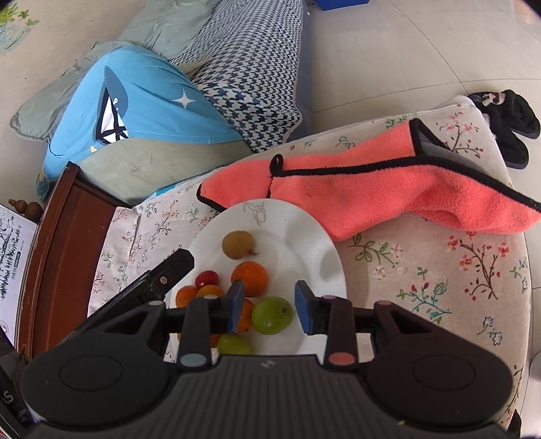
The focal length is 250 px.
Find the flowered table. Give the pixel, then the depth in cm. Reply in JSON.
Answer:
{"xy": [440, 270], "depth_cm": 15.1}

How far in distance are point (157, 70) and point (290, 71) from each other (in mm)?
471

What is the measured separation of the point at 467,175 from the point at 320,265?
0.125m

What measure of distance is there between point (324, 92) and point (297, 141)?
2.084 feet

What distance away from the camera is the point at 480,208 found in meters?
0.118

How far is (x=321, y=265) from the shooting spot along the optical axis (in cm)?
18.7

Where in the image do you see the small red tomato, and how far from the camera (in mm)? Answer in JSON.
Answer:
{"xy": [206, 279], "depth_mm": 242}

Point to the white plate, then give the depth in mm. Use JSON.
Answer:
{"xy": [325, 236], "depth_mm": 189}

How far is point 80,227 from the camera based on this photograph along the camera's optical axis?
0.394m

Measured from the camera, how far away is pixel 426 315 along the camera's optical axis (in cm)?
14.4

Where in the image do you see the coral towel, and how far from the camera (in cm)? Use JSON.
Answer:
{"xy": [389, 199], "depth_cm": 15.6}

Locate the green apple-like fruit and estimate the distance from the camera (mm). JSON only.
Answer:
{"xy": [272, 315], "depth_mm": 176}

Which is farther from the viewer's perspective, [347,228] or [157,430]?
[347,228]

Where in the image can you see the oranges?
(249, 279)

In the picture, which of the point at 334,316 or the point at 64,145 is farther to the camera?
the point at 64,145

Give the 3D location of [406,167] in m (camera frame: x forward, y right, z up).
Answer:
(0.143, 0.092, 0.040)

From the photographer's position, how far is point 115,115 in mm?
268

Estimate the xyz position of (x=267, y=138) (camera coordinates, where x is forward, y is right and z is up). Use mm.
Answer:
(433, 2, 159)

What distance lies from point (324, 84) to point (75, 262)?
920 mm

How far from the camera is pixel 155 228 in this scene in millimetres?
392

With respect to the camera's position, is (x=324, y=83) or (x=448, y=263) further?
(x=324, y=83)

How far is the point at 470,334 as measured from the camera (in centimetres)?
11.9

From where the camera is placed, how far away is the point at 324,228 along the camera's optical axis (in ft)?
0.639
